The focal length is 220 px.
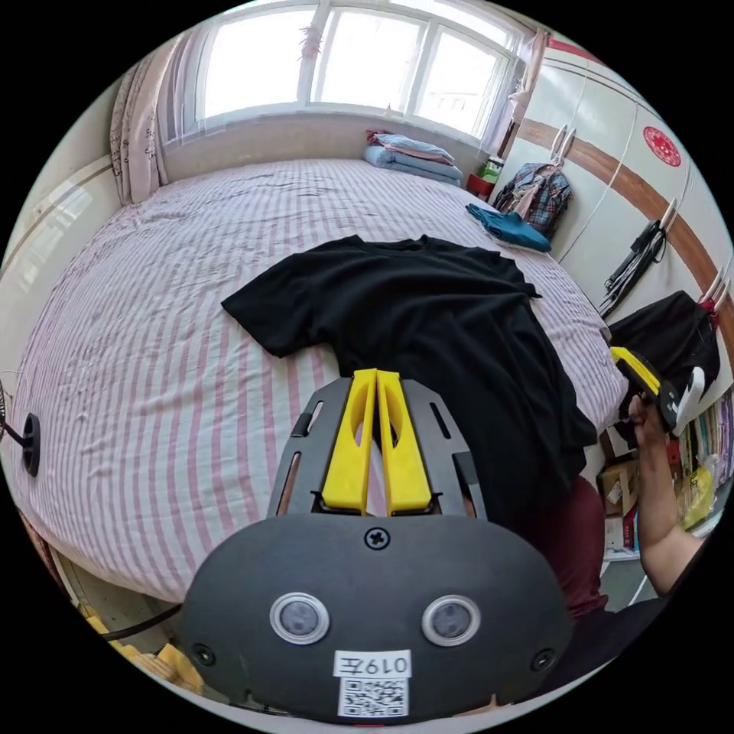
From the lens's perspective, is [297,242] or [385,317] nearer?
[385,317]

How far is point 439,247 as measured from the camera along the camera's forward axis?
0.569 meters

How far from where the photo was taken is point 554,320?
20.41 inches

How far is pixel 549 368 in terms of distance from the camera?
14.68 inches

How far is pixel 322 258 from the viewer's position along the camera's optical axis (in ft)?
1.446

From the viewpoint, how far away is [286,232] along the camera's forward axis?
53.7 cm

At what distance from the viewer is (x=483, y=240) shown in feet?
2.349

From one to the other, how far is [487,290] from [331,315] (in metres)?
0.419

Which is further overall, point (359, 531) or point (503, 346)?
point (503, 346)

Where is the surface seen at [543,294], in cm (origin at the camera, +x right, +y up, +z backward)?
(60.3, 27.1, -58.1)

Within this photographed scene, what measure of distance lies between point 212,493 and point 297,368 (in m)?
0.227

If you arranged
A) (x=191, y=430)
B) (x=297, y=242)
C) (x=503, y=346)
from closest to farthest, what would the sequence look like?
(x=191, y=430) < (x=503, y=346) < (x=297, y=242)

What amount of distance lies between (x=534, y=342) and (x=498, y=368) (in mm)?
156

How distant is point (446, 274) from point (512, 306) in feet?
0.652

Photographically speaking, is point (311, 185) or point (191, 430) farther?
point (311, 185)

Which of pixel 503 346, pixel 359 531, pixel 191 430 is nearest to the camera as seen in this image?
pixel 359 531

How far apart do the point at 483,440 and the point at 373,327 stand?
0.260m

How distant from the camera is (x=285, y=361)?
334 millimetres

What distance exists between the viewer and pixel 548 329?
48.9 centimetres

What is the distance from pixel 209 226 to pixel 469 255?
89.1cm

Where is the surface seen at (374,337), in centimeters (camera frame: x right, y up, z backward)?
(0.6, 5.9, -36.2)

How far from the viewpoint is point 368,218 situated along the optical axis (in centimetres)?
62.6

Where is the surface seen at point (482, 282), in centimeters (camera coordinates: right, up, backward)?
(29.4, 23.7, -49.7)
